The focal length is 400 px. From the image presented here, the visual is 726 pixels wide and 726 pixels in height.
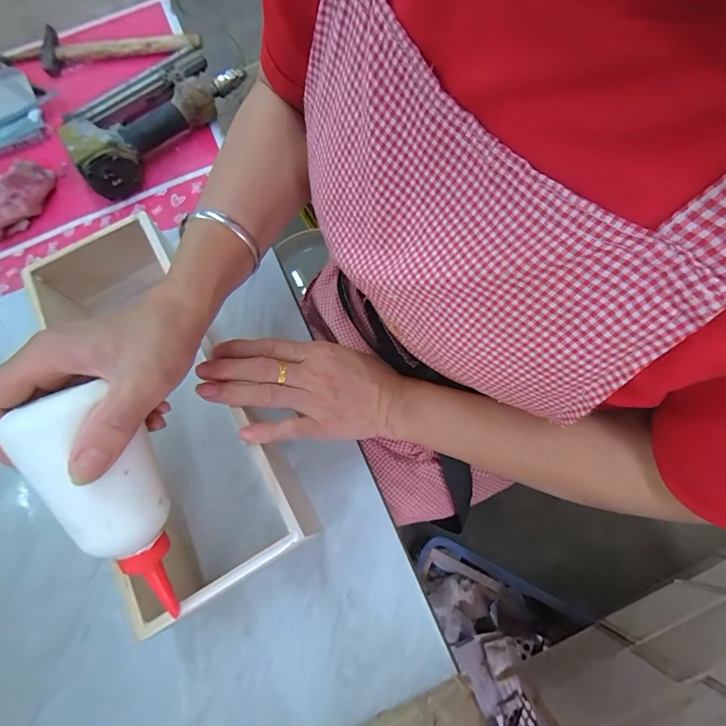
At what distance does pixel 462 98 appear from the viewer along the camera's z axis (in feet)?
0.552

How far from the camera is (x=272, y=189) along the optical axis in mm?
310

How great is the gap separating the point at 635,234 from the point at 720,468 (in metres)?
0.136

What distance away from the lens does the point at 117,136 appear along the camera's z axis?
504mm

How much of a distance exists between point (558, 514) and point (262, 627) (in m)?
0.918

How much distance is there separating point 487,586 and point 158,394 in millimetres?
941

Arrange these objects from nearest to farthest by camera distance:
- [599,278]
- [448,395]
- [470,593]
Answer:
[599,278] → [448,395] → [470,593]

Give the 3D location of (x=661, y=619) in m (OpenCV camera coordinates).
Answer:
(0.345, 0.295, 0.456)

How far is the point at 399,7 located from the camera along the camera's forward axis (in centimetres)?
16.9

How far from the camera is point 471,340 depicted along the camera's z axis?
0.686 feet

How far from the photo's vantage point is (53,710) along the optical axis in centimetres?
32.7

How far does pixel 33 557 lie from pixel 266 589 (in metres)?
0.223

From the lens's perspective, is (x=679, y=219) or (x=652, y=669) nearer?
(x=679, y=219)

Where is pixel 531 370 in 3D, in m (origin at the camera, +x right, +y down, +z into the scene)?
(0.086, 0.003, 0.200)

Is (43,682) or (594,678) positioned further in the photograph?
(594,678)

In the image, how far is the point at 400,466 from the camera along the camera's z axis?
424 millimetres

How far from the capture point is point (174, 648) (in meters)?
0.337

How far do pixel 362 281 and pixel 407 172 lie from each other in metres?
0.067

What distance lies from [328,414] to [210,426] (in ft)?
0.458

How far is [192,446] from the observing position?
1.231ft

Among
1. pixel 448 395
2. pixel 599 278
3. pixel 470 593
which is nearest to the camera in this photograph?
pixel 599 278

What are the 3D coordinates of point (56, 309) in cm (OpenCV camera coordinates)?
(-30.9, -5.5, 40.4)
